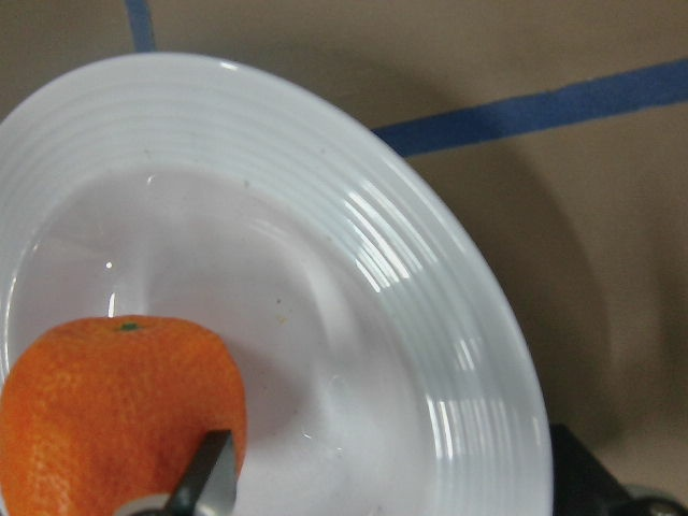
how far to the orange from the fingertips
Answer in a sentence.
The gap from the gripper tips to the orange is around 8.1 cm.
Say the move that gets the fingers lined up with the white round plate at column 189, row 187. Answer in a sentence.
To line the gripper up with the white round plate, it should move 5.8 cm to the left and 7.9 cm up.
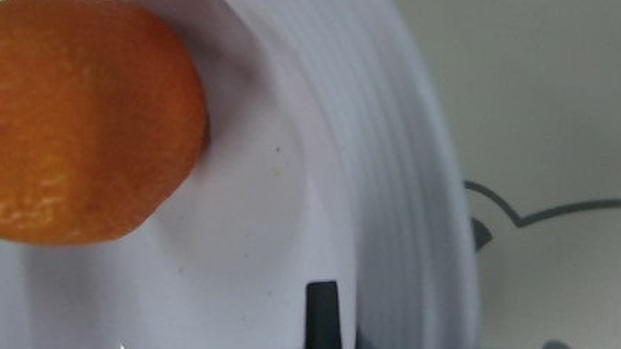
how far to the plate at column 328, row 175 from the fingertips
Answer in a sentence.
The gap from the gripper tips to the plate is around 4.2 cm.
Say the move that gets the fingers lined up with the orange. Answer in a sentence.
To line the gripper up with the orange, it should move 7.1 cm to the left and 5.3 cm up.
